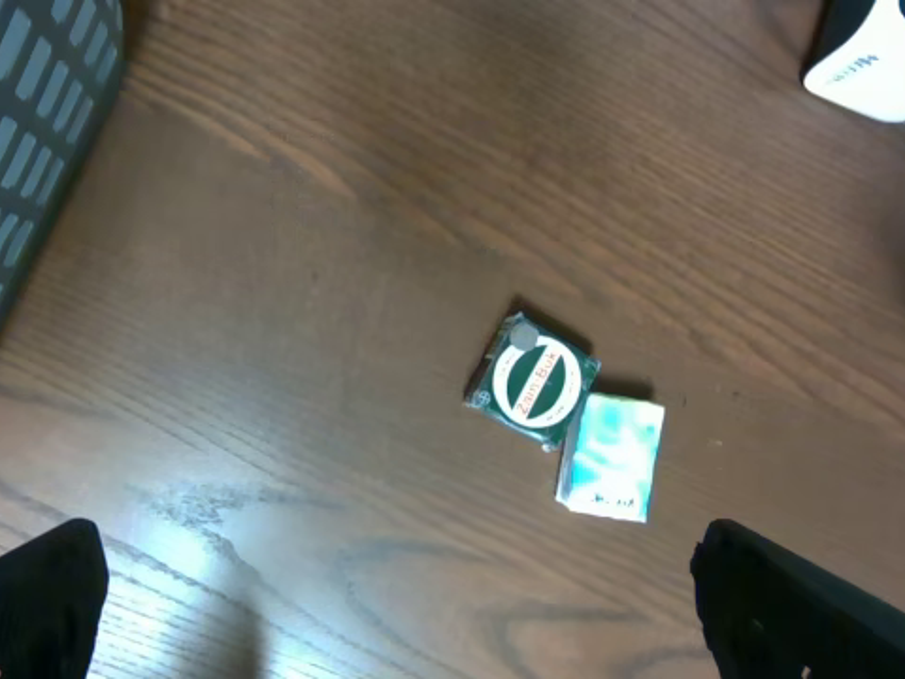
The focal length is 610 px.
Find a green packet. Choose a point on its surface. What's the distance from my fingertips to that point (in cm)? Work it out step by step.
Where the fingertips would meet: at (389, 558), depth ~ 9.5 cm
Green packet: at (530, 383), depth ~ 37.7 cm
Ahead = object depth - fingertip depth = 37.7 - 9.5 = 28.2 cm
Right of the fingertips ~ 8.4 cm
Down from the fingertips ~ -0.8 cm
Straight-line distance = sqrt(ahead**2 + right**2 + down**2) = sqrt(28.2**2 + 8.4**2 + (-0.8)**2) = 29.4 cm
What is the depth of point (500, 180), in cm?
40.2
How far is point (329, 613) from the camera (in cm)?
38.6
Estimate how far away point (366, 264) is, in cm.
39.1
